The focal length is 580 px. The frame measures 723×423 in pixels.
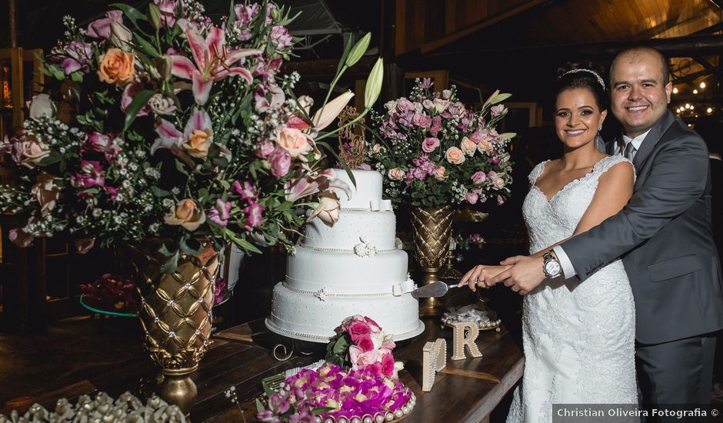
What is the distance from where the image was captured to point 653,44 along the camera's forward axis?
212 inches

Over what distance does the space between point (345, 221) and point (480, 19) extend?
4327 millimetres

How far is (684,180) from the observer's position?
218 centimetres

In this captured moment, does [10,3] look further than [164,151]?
Yes

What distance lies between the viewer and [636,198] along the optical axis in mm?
2146

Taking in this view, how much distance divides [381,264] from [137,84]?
1135 mm

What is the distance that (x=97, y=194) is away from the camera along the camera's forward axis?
130cm

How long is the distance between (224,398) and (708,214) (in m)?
2.00

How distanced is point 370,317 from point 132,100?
1.17 meters

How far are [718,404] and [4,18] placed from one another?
8.29 meters

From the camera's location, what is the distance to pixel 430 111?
9.36 ft

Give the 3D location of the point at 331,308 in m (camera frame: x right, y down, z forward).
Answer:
(-0.10, 0.34, 2.05)

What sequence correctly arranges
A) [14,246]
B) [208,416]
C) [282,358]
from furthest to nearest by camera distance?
[14,246] > [282,358] > [208,416]

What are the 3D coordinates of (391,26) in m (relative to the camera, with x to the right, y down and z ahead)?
(0.32, -1.99, 6.29)

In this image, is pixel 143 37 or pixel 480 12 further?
pixel 480 12

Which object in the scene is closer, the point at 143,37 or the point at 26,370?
the point at 143,37

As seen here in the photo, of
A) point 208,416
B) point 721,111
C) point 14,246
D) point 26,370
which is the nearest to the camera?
point 208,416

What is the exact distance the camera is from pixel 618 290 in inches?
87.8

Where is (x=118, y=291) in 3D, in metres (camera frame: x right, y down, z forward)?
(-1.41, 0.46, 3.41)

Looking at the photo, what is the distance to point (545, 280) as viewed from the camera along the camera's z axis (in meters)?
2.33

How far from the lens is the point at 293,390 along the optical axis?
1.40m

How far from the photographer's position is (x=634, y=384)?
7.48ft

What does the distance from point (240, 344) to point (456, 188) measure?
1.22m
